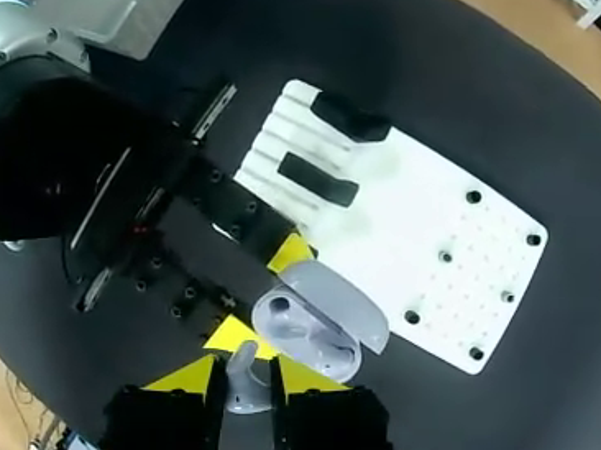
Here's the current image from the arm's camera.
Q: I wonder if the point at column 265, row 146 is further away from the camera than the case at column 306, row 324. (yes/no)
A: yes
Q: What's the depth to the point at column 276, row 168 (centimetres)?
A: 30.3
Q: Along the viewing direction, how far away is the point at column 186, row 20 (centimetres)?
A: 32.3
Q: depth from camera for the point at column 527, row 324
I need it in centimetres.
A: 28.9
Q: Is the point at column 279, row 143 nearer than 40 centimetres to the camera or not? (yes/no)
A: yes
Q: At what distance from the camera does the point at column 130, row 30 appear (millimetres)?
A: 273
